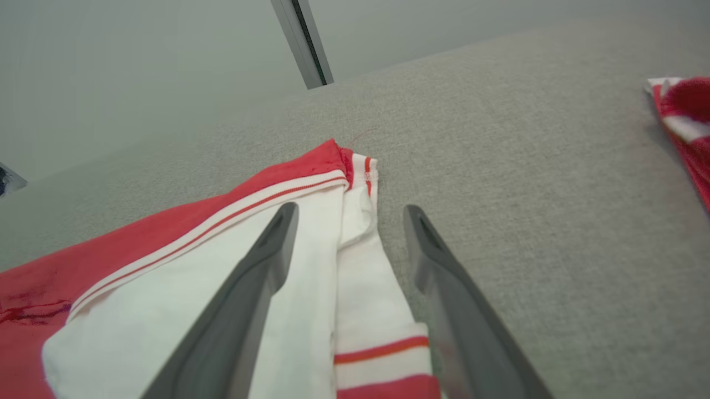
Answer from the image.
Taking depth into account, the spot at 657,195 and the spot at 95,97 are 947 mm apart.
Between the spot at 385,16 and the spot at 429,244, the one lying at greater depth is the spot at 385,16.
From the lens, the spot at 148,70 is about 590 mm away.
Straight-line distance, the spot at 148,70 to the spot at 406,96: 639 mm.
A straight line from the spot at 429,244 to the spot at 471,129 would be 127 mm long.
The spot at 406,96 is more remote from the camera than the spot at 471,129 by 59 mm.
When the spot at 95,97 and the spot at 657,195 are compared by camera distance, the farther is the spot at 95,97.
